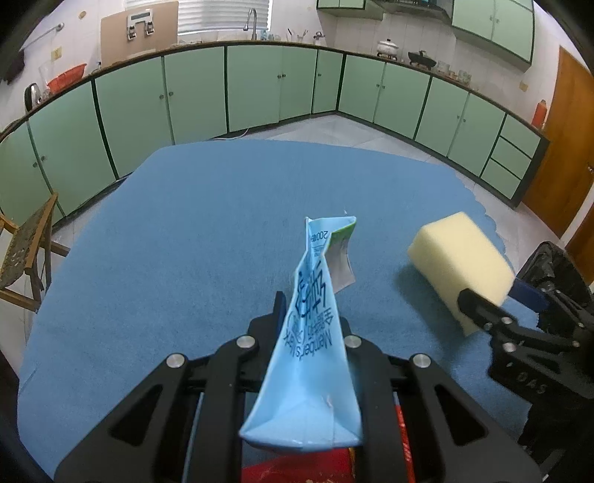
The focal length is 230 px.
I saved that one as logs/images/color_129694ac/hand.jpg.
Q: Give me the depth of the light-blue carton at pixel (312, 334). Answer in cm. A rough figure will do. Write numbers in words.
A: seven centimetres
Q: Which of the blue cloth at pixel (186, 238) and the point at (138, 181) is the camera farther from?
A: the point at (138, 181)
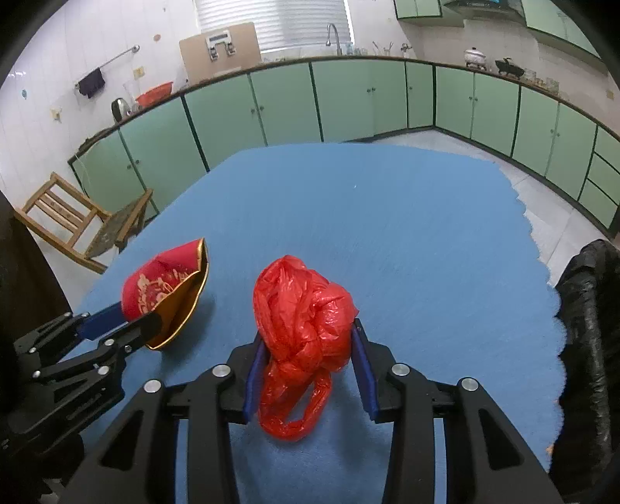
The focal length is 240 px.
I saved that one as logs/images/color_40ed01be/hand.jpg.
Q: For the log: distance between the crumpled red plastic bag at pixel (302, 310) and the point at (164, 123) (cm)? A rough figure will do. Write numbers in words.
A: one hundred fifty-eight centimetres
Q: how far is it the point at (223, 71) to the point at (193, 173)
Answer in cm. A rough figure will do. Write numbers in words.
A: seventy-eight centimetres
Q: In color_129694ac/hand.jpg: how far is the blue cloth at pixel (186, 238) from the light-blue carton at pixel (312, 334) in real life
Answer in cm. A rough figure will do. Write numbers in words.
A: seventeen centimetres
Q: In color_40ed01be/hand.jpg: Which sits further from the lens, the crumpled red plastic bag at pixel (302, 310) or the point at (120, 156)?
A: the point at (120, 156)
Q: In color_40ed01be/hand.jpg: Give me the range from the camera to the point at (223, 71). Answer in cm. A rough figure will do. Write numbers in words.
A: one hundred seventeen centimetres
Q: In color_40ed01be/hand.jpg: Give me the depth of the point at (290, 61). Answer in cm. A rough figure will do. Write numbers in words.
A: one hundred fifteen centimetres
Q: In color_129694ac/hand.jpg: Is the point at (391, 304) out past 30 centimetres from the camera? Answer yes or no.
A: no
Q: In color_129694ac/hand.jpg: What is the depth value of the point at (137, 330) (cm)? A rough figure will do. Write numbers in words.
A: thirteen centimetres
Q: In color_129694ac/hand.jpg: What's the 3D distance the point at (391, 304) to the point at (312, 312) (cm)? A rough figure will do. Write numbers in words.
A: eleven centimetres
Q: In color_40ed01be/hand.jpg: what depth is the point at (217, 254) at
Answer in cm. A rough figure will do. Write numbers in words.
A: twenty-four centimetres
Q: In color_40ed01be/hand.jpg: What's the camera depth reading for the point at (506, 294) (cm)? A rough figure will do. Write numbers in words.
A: fifteen centimetres
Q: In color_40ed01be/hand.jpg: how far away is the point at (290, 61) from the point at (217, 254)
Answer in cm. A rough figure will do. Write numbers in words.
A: one hundred sixty-one centimetres
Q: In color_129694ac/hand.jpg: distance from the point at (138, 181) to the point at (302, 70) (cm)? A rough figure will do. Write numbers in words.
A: one hundred ninety-three centimetres
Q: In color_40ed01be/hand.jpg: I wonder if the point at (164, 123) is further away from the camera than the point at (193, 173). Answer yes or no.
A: no
